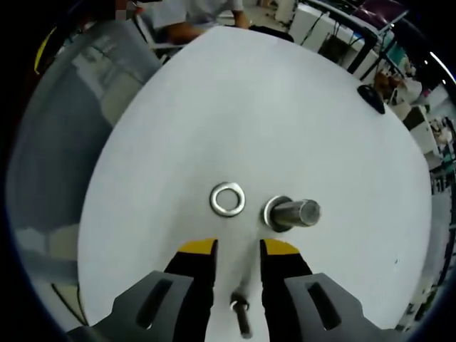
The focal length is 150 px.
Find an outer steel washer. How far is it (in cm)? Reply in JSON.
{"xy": [226, 213], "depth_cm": 14.2}
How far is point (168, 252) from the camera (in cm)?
12.8
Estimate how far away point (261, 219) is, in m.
0.144
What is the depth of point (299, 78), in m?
0.212
